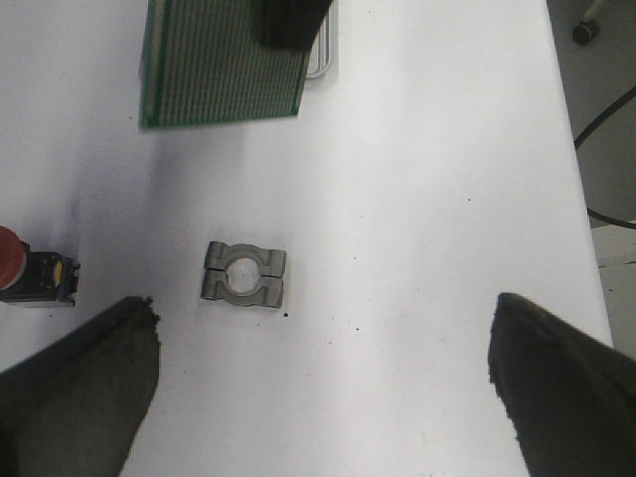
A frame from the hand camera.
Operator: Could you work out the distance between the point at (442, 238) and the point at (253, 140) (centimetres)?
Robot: About 15.5cm.
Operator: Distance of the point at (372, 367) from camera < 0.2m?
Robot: No.
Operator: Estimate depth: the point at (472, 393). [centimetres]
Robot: About 30.6cm.
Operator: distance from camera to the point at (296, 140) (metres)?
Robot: About 0.365m.
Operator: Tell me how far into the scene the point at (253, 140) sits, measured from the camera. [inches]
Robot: About 14.4in.
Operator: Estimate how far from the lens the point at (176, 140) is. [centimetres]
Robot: About 36.6cm.
